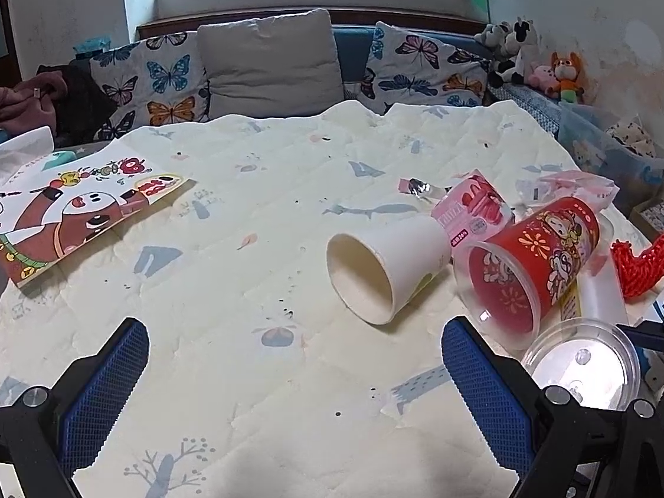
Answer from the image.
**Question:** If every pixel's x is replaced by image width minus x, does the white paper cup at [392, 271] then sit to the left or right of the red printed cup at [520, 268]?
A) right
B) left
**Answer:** A)

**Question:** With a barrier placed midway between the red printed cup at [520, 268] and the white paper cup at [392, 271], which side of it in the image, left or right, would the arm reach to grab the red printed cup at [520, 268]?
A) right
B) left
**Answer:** A)

